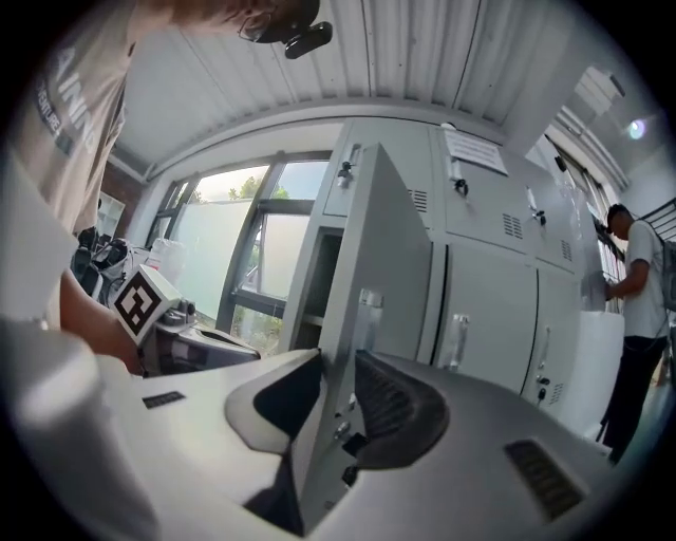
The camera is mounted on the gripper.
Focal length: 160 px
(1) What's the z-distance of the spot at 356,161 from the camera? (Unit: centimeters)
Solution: Somewhere near 39.1 cm.
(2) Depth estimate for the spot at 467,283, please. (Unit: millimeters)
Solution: Roughly 273 mm.
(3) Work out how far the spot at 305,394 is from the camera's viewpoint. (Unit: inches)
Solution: About 3.3 in.
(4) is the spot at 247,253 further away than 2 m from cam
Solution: Nope.
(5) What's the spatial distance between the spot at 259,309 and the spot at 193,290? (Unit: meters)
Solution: Somewhere around 1.000 m.
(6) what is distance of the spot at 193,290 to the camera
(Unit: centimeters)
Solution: Roughly 134.8 cm.
